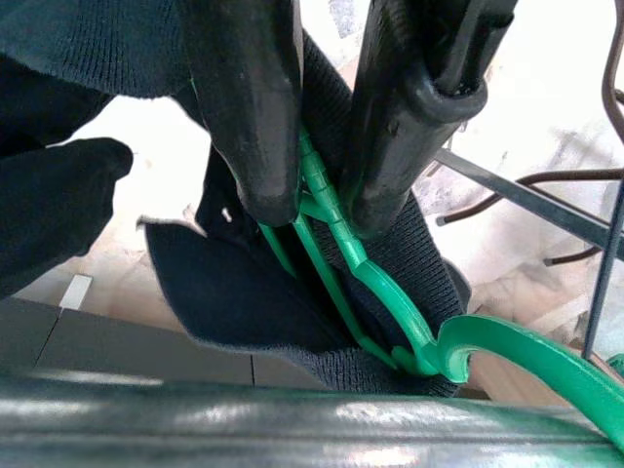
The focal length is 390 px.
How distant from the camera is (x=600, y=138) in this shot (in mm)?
943

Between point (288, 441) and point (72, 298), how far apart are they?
0.893 m

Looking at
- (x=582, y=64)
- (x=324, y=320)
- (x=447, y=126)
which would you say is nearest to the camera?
(x=447, y=126)

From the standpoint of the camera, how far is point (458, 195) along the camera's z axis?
0.951 meters

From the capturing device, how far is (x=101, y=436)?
65 mm

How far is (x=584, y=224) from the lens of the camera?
1.277 feet

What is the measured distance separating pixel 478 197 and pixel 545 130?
21.4cm

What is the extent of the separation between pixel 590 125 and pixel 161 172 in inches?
39.31

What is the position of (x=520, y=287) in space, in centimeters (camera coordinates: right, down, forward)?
(63.0, 12.8, 117.1)

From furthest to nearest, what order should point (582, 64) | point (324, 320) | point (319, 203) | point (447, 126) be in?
point (582, 64)
point (324, 320)
point (319, 203)
point (447, 126)

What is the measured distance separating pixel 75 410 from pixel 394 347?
78 mm

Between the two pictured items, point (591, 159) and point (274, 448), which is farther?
point (591, 159)

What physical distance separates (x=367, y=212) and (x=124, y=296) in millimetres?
980

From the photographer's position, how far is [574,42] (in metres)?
0.820

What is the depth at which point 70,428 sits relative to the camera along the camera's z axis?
63 mm

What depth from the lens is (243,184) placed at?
0.249 feet

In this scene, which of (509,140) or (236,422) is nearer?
(236,422)

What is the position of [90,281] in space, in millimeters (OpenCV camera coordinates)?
(-502, 82, 869)

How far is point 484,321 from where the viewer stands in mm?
78

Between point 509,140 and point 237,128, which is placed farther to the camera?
point 509,140

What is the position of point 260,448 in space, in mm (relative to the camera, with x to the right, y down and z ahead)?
(-9, 37, 70)

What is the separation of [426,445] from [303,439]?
23 mm

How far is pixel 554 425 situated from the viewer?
0.071m
